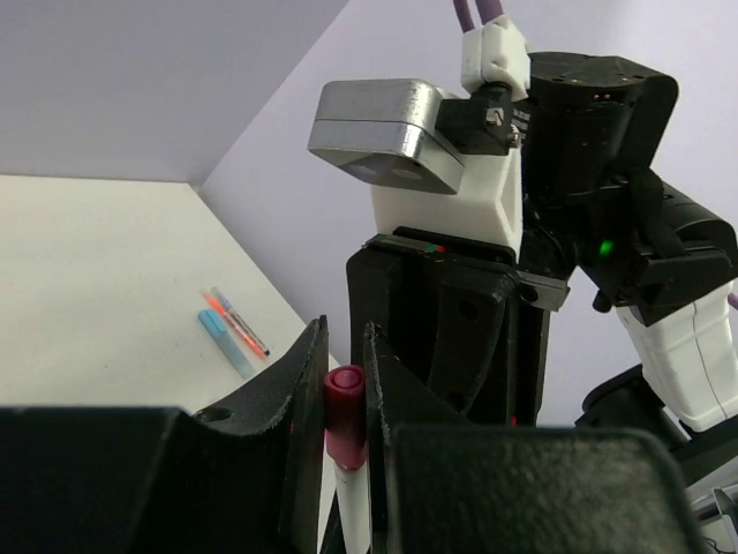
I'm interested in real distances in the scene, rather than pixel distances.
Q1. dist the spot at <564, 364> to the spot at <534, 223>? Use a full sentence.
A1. The distance of the spot at <564, 364> from the spot at <534, 223> is about 62 cm.

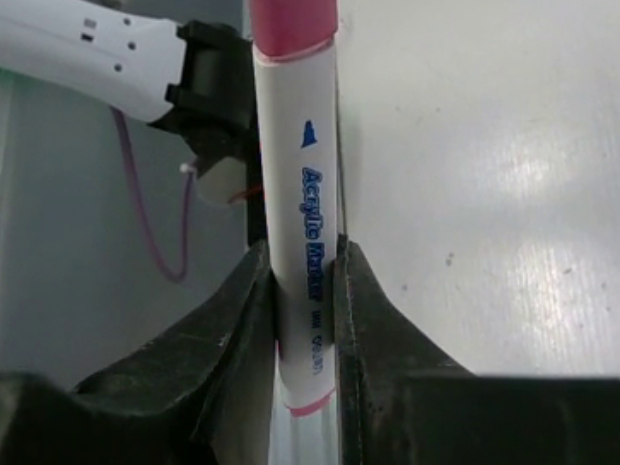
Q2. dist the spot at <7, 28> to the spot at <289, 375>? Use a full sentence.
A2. The distance of the spot at <7, 28> from the spot at <289, 375> is about 35 cm.

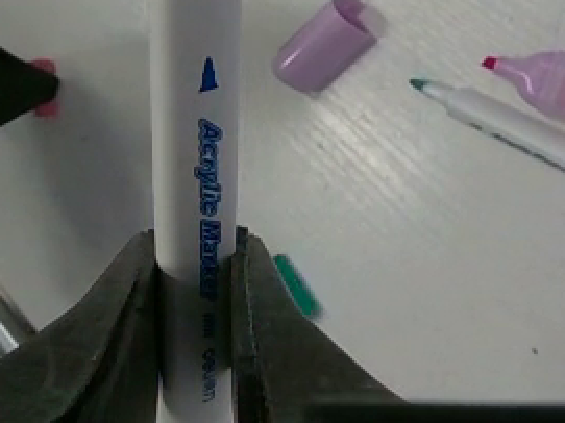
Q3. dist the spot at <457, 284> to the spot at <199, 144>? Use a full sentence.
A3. The distance of the spot at <457, 284> from the spot at <199, 144> is about 24 cm.

